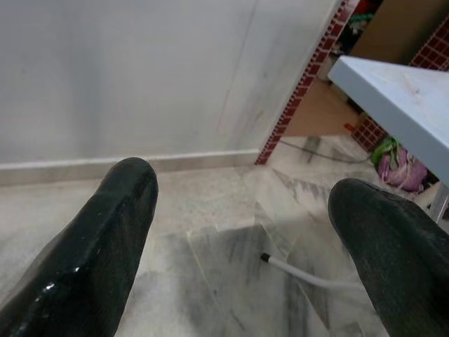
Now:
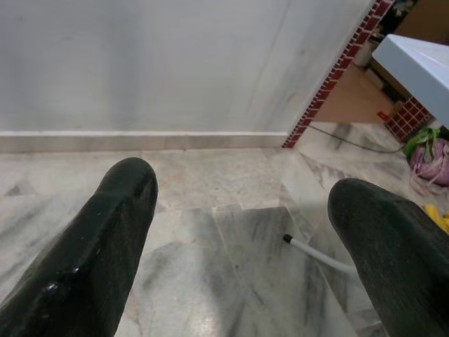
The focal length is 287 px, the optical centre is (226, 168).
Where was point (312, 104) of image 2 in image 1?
[280, 121]
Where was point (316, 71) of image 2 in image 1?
[281, 89]
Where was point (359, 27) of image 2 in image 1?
[317, 47]
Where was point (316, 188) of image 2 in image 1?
[291, 203]
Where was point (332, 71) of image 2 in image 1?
[296, 89]
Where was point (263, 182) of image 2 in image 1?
[237, 201]
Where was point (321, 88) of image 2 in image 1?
[287, 106]
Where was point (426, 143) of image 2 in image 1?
[390, 151]
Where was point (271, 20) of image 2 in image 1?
[233, 43]
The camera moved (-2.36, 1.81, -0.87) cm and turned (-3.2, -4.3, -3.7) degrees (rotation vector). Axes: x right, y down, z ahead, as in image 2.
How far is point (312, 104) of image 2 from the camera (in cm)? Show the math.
Match in image 1: (280, 121)
Lens distortion: small
Without the rotation = (280, 121) rotated by (3.2, 4.3, 3.7) degrees = (307, 108)
Shift in x = 307 - 312 = -5 px, too small to triangulate
Estimated depth ~ 121.5 cm
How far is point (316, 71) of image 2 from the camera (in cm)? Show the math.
Match in image 1: (281, 89)
Lens distortion: small
Without the rotation = (281, 89) rotated by (3.2, 4.3, 3.7) degrees = (311, 74)
Shift in x = 311 - 316 = -5 px, too small to triangulate
Estimated depth ~ 111.5 cm
